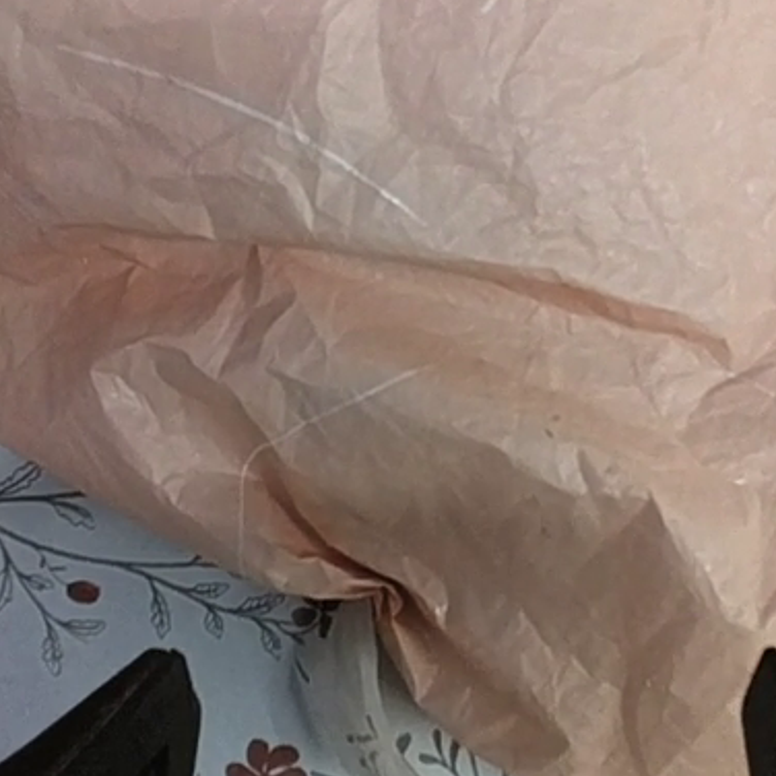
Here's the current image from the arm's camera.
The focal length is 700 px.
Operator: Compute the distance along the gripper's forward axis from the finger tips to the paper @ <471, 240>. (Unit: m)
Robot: 0.064
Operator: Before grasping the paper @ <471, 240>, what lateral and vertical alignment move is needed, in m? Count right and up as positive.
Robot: [+0.000, +0.047]
